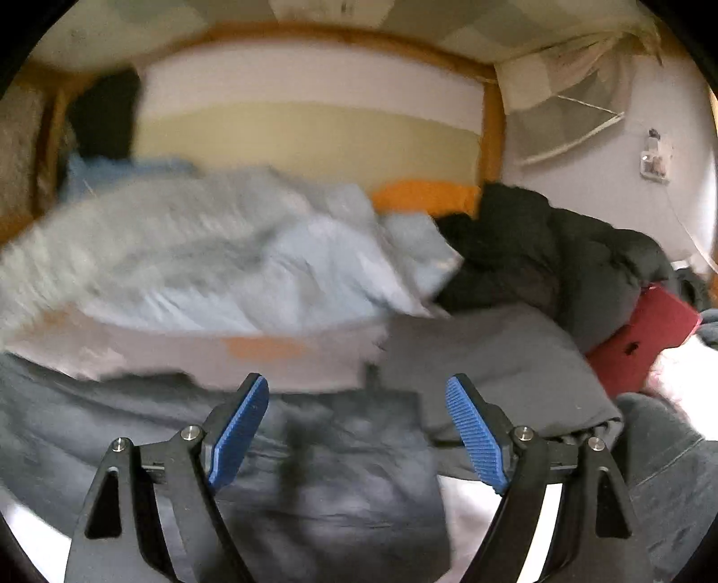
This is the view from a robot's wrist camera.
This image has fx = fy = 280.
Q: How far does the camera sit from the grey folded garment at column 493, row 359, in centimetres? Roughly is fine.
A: about 27 cm
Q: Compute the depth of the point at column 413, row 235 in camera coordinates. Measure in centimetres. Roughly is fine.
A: about 73 cm
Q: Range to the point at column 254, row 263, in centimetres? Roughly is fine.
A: about 62 cm
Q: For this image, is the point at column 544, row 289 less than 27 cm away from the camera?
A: no
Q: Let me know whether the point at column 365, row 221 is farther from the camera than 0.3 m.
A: yes
